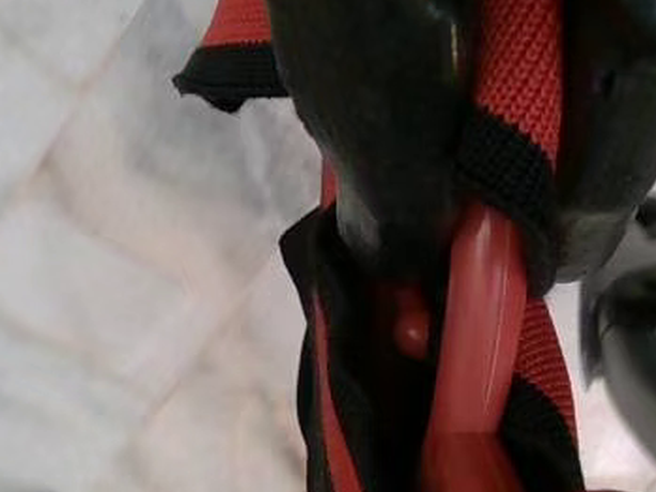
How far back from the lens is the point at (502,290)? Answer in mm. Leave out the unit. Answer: 67
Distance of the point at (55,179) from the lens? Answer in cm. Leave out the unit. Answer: 84.0
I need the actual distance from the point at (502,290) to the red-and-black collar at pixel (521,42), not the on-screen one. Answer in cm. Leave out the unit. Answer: 2.1
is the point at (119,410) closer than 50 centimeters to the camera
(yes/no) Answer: no
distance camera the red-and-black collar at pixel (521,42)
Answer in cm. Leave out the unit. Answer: 6.0
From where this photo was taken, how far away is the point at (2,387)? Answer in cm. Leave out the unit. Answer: 91.0
